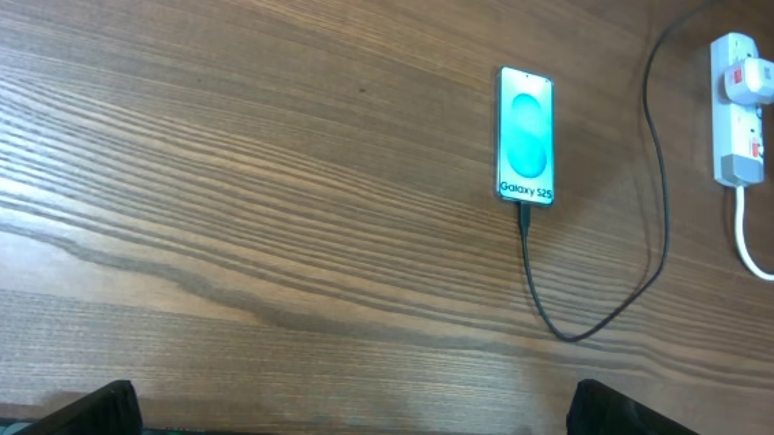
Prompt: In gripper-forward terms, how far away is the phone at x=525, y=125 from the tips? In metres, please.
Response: I'd say 0.405 m.

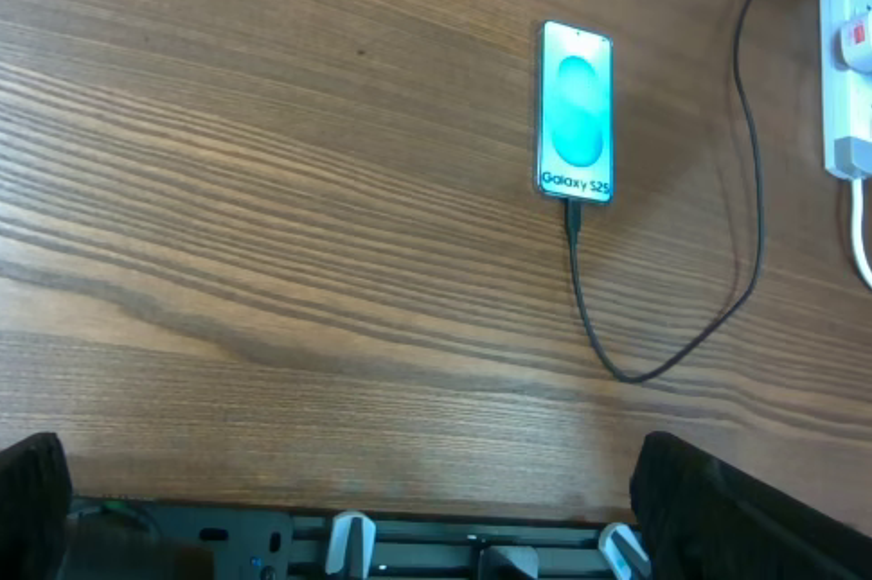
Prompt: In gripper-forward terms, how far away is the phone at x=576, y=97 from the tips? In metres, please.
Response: I'd say 0.405 m.

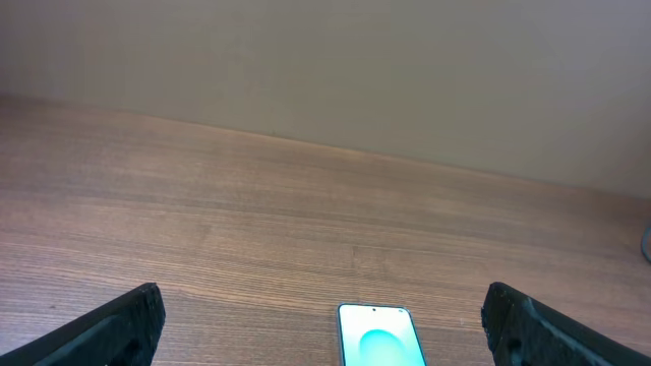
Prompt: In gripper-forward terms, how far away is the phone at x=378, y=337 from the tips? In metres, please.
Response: I'd say 0.124 m.

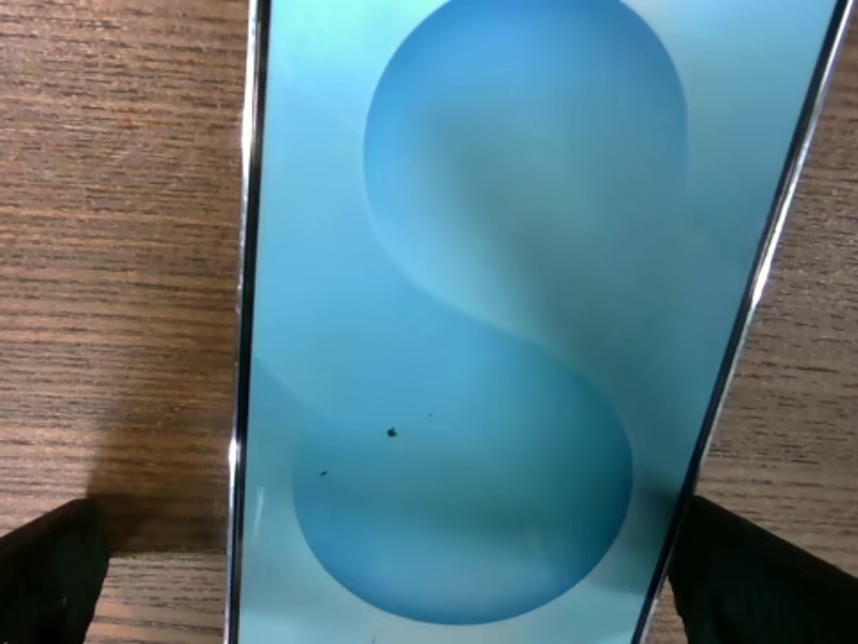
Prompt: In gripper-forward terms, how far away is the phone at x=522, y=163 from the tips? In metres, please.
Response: I'd say 0.006 m.

